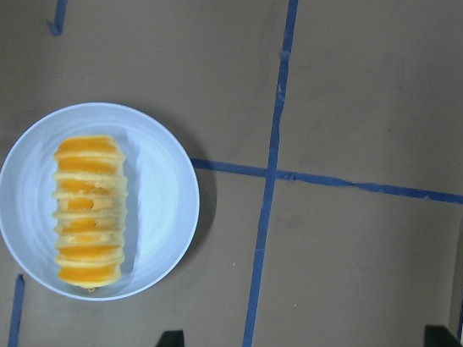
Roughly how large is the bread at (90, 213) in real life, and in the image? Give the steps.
Actual size ≈ 15.0 cm
Edge pixels: (90, 135), (90, 289)
Size in pixels = 289 − 135 = 154 px
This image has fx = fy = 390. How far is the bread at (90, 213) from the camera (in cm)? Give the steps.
Distance from the camera = focal length × actual size / size in pixels = 390 × 15.0 / 154 = 38.0 cm
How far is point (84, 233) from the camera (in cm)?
37.3
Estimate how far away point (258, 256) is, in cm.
43.0
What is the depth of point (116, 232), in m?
0.390
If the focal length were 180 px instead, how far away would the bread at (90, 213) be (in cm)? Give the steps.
Distance from the camera = focal length × actual size / size in pixels = 180 × 15.0 / 154 = 17.5 cm
